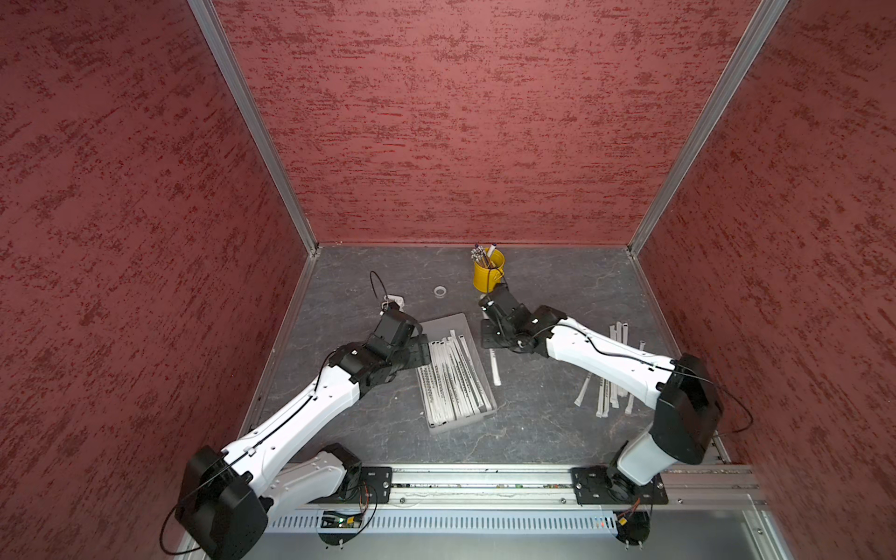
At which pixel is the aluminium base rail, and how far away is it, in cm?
(691, 485), 77.3 cm
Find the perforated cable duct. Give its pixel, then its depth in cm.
(303, 524), 71.4 cm
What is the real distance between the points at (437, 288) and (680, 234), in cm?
77.1
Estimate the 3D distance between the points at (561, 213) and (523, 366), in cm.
54.6
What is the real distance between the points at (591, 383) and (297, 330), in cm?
85.7
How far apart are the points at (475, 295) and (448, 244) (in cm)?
25.9
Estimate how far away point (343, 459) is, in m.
0.65
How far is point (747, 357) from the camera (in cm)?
78.9
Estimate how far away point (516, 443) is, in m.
0.82
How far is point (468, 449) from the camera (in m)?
0.81
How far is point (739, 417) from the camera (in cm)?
80.9
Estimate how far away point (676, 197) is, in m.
1.05
